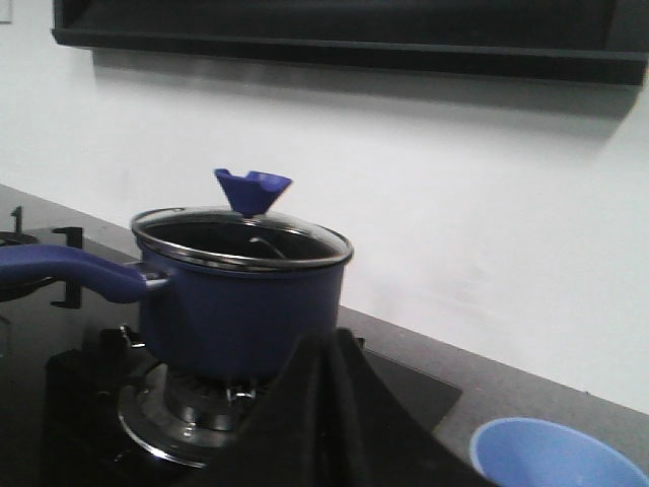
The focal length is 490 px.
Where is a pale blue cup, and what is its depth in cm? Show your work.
Pixel: (517, 451)
Edge pixels: (471, 452), (620, 452)
Size in pixels = 620 - 471 = 149 px
Real size ≈ 8.3 cm
Distance = focal length · real size / size in pixels = 490 · 8.3 / 149 = 27.3 cm
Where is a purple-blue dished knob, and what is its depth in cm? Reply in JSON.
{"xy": [250, 193], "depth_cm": 37.6}
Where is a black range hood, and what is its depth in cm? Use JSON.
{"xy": [593, 41], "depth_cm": 45.2}
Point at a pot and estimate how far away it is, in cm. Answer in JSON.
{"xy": [228, 283], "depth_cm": 31.9}
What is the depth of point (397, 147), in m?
0.61
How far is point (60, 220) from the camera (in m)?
0.90
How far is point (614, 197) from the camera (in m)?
0.50
